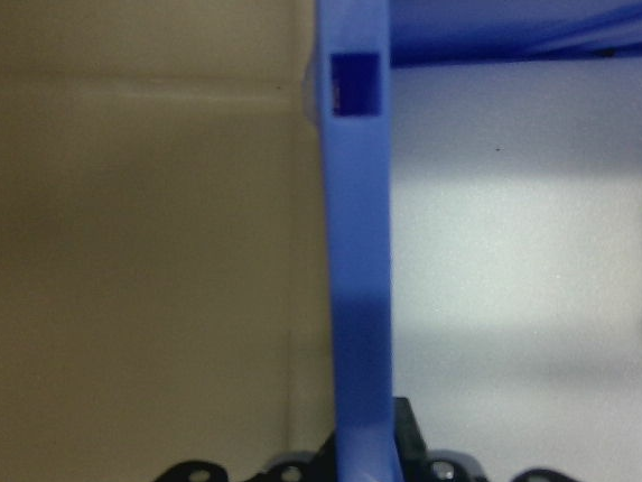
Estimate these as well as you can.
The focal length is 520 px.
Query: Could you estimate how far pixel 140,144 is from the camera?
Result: 0.268 meters
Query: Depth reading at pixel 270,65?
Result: 0.261 meters
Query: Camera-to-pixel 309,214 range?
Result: 0.278 meters
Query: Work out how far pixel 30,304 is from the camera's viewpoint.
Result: 0.285 meters
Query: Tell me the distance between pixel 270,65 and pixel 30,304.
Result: 0.181 meters
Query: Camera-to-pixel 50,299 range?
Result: 0.285 meters
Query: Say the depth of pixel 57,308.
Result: 0.286 meters
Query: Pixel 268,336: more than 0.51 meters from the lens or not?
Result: No
